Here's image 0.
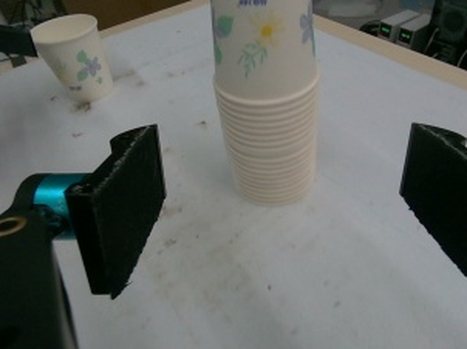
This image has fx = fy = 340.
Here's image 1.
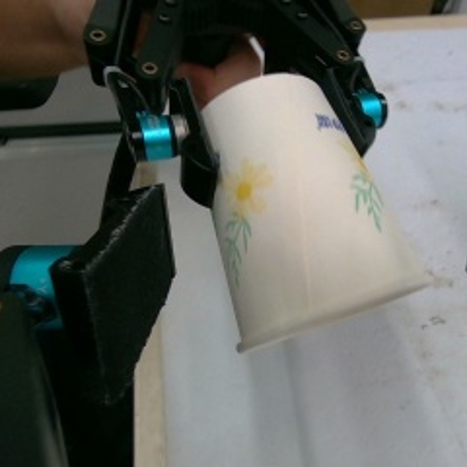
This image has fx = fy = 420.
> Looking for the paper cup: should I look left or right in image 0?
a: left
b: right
a
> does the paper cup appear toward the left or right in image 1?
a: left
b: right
b
